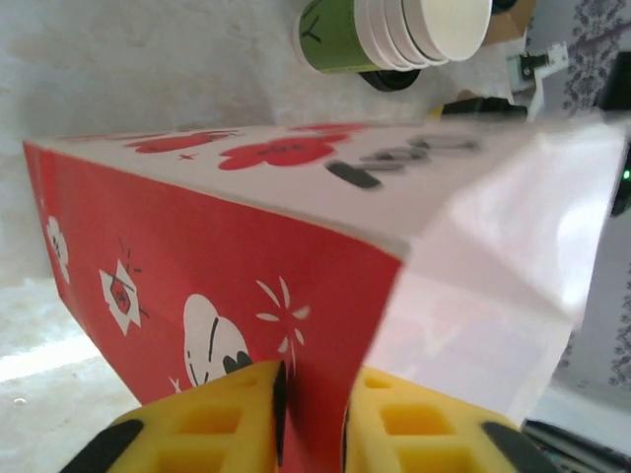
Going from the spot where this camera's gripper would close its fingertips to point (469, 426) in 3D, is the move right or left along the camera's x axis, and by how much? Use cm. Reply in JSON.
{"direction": "right", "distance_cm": 2.6}

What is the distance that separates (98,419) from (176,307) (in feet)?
0.867

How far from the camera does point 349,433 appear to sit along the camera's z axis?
6.8 cm

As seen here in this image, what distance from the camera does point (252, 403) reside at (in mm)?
70

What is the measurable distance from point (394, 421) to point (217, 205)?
0.059 meters

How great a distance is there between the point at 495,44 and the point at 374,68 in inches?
14.92

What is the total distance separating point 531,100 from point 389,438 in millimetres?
448

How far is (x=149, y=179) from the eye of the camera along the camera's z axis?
0.115m

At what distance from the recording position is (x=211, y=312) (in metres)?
0.109

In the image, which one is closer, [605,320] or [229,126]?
[229,126]

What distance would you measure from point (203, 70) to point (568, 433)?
2.774 feet

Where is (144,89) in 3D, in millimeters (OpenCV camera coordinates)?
(-127, -117, 298)

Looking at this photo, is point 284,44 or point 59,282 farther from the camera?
point 284,44

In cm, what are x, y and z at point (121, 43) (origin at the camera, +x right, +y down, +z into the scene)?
(-13.8, -14.5, 28.3)

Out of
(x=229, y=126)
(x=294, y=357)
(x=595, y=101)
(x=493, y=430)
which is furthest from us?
(x=595, y=101)

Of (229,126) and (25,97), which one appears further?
(229,126)

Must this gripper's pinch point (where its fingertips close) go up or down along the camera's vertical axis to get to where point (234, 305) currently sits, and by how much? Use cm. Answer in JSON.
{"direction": "up", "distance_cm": 1.8}

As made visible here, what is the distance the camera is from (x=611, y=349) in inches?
26.56

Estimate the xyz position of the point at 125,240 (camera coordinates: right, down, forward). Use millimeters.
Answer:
(-69, 0, 145)

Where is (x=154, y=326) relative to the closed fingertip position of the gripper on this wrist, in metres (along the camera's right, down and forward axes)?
(-0.061, -0.001, 0.056)

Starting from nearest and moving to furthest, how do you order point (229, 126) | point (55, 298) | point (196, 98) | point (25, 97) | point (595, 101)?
1. point (25, 97)
2. point (55, 298)
3. point (196, 98)
4. point (229, 126)
5. point (595, 101)

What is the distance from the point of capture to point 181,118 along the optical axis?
0.319 metres

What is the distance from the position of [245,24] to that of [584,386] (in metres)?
0.814

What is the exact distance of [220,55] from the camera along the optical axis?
33.0 cm

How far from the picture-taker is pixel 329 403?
0.249ft

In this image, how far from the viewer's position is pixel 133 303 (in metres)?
0.160

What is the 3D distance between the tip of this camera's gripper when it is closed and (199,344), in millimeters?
45
